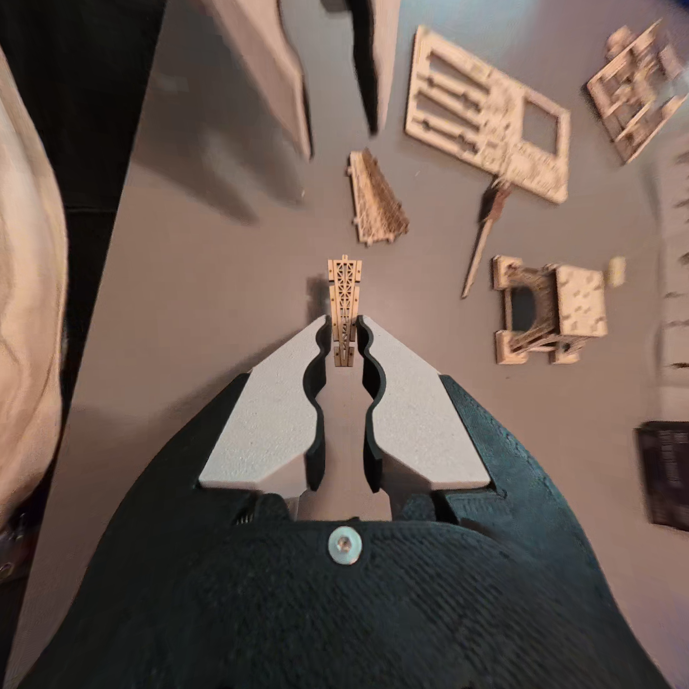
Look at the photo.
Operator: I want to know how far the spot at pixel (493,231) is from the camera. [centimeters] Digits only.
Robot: 23.2
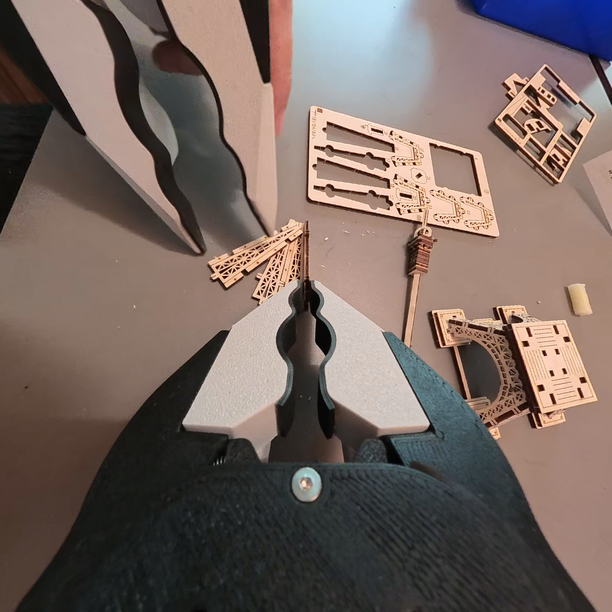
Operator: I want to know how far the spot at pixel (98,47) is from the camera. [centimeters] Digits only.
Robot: 9.0
